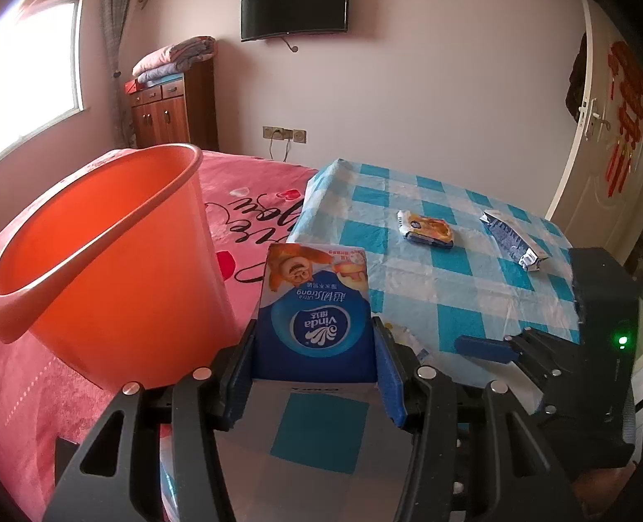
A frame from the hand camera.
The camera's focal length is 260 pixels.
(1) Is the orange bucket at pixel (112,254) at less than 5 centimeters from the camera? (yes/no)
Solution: No.
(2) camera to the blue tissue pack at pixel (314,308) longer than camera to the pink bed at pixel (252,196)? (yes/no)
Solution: No.
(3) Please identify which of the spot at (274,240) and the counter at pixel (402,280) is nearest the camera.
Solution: counter at pixel (402,280)
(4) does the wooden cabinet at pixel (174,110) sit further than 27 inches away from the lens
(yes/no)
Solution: Yes.
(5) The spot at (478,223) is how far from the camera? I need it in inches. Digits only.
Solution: 14.1
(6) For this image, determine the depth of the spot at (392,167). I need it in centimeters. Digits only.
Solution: 143.7
